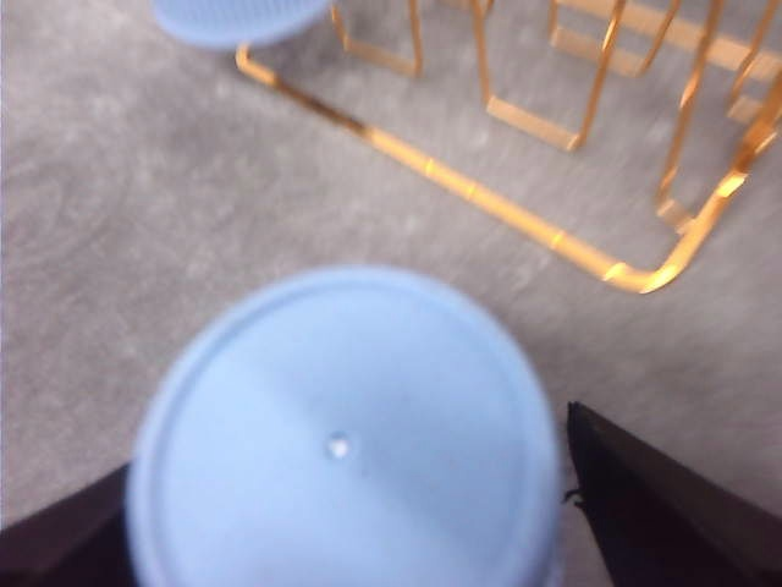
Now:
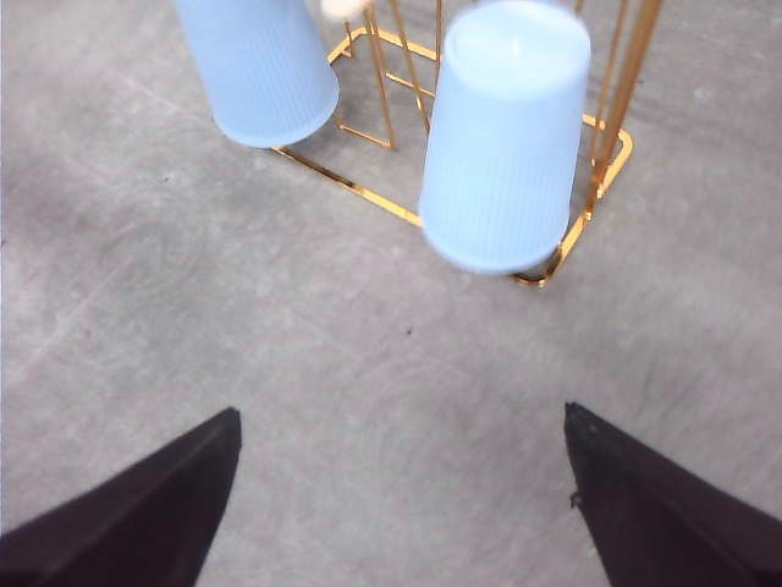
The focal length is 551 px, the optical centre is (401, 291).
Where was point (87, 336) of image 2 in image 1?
out of view
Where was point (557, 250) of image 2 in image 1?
[684, 234]
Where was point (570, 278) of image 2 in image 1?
[706, 282]
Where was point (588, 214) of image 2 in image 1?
[737, 178]
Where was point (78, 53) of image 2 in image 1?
out of view
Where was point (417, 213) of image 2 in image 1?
[449, 168]
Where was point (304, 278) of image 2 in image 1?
[264, 255]
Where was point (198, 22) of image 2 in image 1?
out of view
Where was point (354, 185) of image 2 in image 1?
[357, 123]
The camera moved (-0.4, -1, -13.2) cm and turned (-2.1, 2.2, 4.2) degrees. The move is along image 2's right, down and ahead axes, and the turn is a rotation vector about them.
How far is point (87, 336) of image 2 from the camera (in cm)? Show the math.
Same point in image 1: out of view, so can't triangulate
Depth by eye ≈ 35.1 cm
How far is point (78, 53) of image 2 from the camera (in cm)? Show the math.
Same point in image 1: out of view, so can't triangulate
Depth by eye ≈ 47.0 cm
